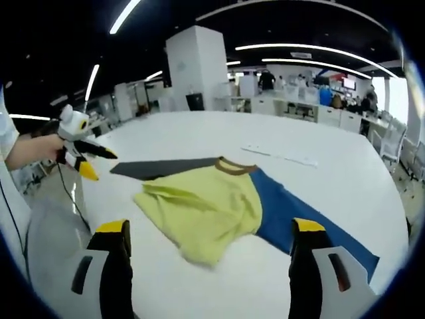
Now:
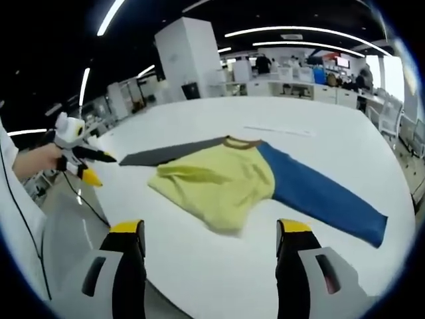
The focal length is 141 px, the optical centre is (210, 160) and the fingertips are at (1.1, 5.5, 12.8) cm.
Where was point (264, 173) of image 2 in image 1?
[252, 204]
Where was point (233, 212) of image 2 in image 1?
[212, 245]
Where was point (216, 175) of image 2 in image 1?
[200, 202]
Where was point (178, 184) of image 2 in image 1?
[160, 205]
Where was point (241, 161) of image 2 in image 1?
[229, 189]
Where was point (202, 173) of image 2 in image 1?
[186, 197]
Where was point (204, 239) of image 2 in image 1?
[178, 268]
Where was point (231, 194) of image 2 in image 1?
[212, 225]
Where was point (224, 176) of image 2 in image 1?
[208, 203]
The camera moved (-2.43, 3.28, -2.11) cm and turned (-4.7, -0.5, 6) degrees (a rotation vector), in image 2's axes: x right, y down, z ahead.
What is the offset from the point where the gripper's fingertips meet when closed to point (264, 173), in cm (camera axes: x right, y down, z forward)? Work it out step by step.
Match in image 1: (252, 204)
Lens distortion: too large to triangulate
Estimated depth ≈ 30.7 cm
Right of the camera ≈ 12.6 cm
Down from the camera ≈ 3.0 cm
From the fingertips = (right, down, depth) − fingertips = (12.6, 3.0, 30.7) − (1.1, 5.5, 12.8) = (11.5, -2.5, 17.9) cm
If I closed now, would that point be between the fingertips? no
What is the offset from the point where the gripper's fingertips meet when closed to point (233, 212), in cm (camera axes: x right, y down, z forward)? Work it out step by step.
Match in image 1: (212, 245)
Lens distortion: too large to triangulate
Estimated depth ≈ 24.6 cm
Right of the camera ≈ 4.3 cm
Down from the camera ≈ 9.7 cm
From the fingertips = (right, down, depth) − fingertips = (4.3, 9.7, 24.6) − (1.1, 5.5, 12.8) = (3.2, 4.2, 11.8) cm
If I closed now, would that point be between the fingertips? no
